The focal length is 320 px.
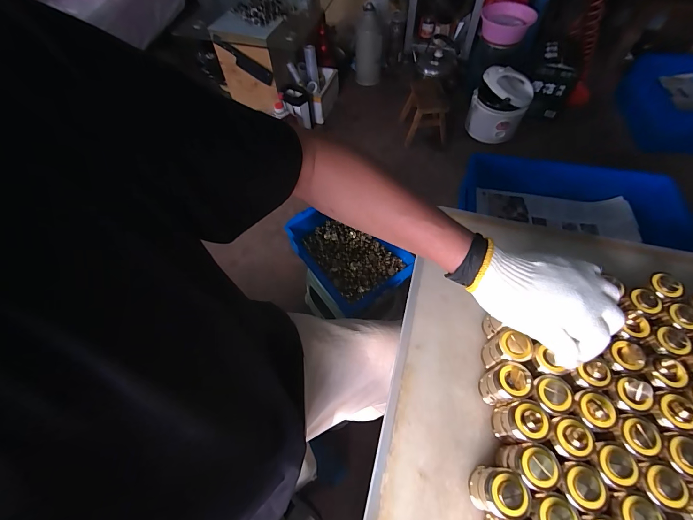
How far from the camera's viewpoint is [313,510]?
0.78 meters

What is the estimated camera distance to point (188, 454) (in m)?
0.26

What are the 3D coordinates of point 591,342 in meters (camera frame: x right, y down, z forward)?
(0.238, 0.080, 0.313)

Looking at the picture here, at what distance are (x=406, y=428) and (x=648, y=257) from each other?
0.44 metres

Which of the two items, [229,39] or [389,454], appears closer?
[389,454]

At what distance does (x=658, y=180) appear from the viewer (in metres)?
0.79

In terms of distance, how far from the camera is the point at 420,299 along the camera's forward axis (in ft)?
1.53

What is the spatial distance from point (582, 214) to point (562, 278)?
733mm

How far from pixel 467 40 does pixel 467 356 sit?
2.27m

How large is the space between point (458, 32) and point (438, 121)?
28.18 inches

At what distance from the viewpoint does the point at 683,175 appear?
1870mm

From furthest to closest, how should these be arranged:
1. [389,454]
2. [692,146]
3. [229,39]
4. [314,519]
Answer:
[692,146], [229,39], [314,519], [389,454]

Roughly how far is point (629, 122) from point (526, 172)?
49.72 inches

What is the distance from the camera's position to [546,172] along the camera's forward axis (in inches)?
34.26

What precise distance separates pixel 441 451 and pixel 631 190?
876 millimetres

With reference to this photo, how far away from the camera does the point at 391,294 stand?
1.02 meters

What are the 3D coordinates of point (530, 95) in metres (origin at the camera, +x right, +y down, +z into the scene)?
(0.885, -0.792, 1.553)

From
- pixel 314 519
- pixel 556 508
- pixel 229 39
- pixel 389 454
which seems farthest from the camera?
pixel 229 39

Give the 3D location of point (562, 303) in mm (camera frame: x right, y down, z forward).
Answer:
(202, 41, 303)

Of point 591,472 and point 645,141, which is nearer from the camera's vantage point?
point 591,472

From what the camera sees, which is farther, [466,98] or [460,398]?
[466,98]

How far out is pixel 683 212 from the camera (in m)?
0.81

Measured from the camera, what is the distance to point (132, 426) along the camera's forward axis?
0.697 ft
